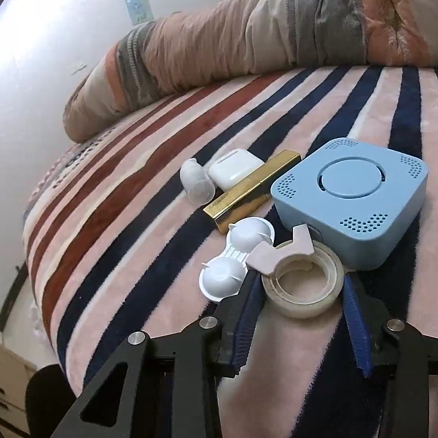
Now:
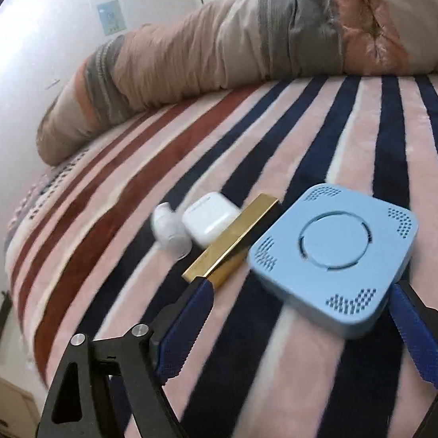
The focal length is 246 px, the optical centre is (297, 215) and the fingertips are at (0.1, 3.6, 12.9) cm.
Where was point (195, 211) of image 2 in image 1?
[222, 162]
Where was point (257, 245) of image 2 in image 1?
[278, 181]
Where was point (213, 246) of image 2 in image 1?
[237, 188]
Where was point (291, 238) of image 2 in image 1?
[311, 176]
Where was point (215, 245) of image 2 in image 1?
[238, 187]
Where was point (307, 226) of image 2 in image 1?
[326, 167]
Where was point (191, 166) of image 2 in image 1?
[219, 134]
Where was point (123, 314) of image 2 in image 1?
[141, 254]
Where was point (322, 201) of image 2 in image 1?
[340, 150]
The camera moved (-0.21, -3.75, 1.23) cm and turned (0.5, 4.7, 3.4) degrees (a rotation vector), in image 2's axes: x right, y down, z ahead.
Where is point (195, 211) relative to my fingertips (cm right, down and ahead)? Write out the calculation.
In image 1: (222, 162)
Lens distortion: small
With the camera's turn undone = (222, 162) rotated by (-0.5, -4.7, -3.4) degrees = (196, 168)
Disparity in y = 168 − 211 = -43 px
Pixels from centre = 168 − 215 = -47 px
Depth = (focal length × move down − pixels from centre × move ahead) / disparity = (246 × (-3.75) − (-47) × 1.23) / (-43) = (-922.5 − (-57.81)) / (-43) = -864.69 / (-43) = 20.1 cm
Right of the camera ≈ -8.9 cm
Down from the camera ≈ -0.4 cm
From the fingertips = (right, down, depth) − fingertips = (-8.9, -0.4, 20.1) − (0.1, 3.6, 12.9) = (-9.0, -4.0, 7.2) cm
Between the fingers? no
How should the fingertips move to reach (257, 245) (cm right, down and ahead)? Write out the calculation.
In image 1: (278, 181)
Lens distortion: small
With the camera's turn undone = (278, 181) rotated by (-0.5, -4.7, -3.4) degrees = (256, 185)
Disparity in y = 185 − 245 = -60 px
Pixels from centre = 185 − 215 = -30 px
Depth = (focal length × move down − pixels from centre × move ahead) / disparity = (246 × (-3.75) − (-30) × 1.23) / (-60) = (-922.5 − (-36.9)) / (-60) = -885.6 / (-60) = 14.8 cm
Right of the camera = (x − centre x) × depth / focal length = (257 − 297) × 14.8 / 246 = -2.4 cm
Down from the camera = (y − centre y) × depth / focal length = (245 − 215) × 14.8 / 246 = 1.8 cm
From the fingertips = (right, down, depth) − fingertips = (-2.4, 1.8, 14.8) − (0.1, 3.6, 12.9) = (-2.5, -1.8, 1.9) cm
Between the fingers? no
